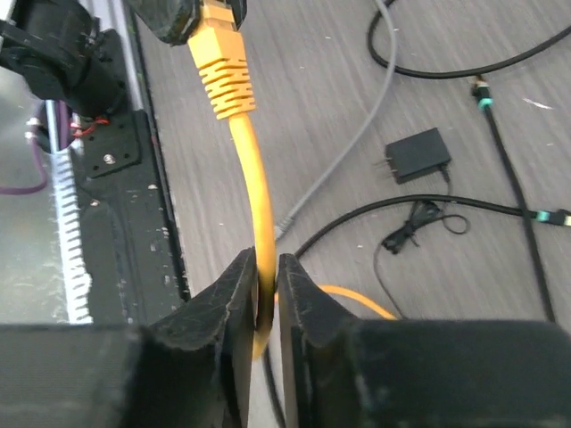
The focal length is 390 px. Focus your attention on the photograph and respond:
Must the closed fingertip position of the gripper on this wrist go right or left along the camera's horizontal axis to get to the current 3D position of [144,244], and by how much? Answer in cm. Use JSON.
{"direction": "left", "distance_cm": 14.3}

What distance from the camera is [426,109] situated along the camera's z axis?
389 millimetres

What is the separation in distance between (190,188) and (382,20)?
0.918 ft

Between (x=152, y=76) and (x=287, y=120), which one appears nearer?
(x=287, y=120)

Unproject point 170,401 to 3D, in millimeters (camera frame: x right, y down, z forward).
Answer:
(-14, 22, 45)

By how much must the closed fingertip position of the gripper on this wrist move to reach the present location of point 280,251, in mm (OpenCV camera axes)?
(3, 19, 230)

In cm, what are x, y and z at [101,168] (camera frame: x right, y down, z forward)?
(-21.3, -5.3, 43.6)

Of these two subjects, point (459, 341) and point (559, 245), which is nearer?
point (459, 341)

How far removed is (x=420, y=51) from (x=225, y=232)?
0.278 m

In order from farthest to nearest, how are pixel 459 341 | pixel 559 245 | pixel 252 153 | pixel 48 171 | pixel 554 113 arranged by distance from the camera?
pixel 48 171 > pixel 554 113 > pixel 559 245 > pixel 252 153 > pixel 459 341

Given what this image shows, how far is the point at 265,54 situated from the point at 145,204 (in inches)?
8.58

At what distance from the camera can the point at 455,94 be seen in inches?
15.27

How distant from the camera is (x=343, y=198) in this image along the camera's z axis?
0.381 m

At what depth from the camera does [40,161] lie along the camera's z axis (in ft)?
1.511

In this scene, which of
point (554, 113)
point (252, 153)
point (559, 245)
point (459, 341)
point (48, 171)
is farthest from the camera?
point (48, 171)

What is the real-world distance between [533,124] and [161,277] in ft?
1.281

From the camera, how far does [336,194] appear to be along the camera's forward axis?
0.383 m

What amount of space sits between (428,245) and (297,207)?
4.95 inches

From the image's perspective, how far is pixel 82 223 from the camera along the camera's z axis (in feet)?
1.401

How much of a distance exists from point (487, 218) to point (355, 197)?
0.388 feet

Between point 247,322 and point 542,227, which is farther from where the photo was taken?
point 542,227

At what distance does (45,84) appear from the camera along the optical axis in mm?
361

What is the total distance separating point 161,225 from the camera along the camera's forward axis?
410 millimetres

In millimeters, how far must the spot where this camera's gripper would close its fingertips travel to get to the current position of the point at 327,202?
241

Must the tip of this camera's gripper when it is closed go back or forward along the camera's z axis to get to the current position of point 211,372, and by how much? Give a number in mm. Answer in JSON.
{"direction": "back", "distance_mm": 94}

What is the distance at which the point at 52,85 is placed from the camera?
36.0 centimetres

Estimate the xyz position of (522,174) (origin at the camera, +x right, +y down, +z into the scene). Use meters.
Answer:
(0.215, -0.036, 0.356)
